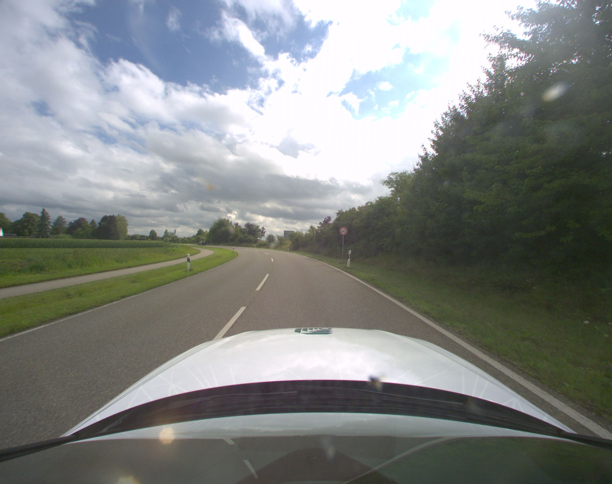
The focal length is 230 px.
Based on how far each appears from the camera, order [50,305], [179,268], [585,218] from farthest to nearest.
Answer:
[179,268]
[50,305]
[585,218]

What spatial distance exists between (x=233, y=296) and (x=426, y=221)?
26.5 ft

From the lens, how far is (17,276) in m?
11.1

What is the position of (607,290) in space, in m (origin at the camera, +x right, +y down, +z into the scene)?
(6.85, 1.13, 5.28)

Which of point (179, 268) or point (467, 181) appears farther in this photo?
point (179, 268)

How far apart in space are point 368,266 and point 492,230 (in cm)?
736

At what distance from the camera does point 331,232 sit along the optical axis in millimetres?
28402

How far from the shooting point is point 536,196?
6501 millimetres

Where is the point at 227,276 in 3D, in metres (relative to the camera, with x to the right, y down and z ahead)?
(-3.89, 1.67, 10.74)

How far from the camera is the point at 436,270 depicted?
10.0m

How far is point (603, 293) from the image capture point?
528cm

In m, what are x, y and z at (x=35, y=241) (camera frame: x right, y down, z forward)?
(-71.50, 0.17, 59.54)

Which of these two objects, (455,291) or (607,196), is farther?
(455,291)

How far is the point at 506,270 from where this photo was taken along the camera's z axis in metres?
7.95

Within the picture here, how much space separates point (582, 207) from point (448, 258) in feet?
15.4

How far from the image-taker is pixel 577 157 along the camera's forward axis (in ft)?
21.1

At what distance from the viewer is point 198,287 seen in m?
8.43

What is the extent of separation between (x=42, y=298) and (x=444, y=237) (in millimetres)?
14499

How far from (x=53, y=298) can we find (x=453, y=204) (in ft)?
46.6

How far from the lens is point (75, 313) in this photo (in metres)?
5.46

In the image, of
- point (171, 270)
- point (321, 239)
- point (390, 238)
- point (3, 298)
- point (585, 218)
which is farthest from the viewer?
point (321, 239)

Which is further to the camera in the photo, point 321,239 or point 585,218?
point 321,239

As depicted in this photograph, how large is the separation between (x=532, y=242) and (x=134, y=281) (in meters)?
16.5
